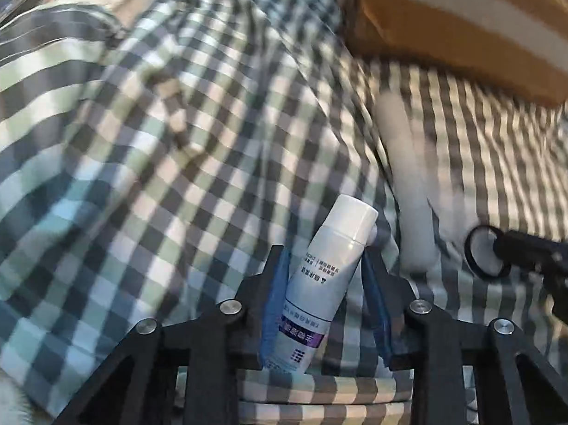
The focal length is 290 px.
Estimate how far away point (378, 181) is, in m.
0.174
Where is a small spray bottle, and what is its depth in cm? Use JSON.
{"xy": [330, 281], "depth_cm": 10.3}
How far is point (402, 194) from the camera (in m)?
0.173
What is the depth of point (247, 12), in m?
0.192
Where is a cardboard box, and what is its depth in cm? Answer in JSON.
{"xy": [482, 4], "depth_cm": 15.2}
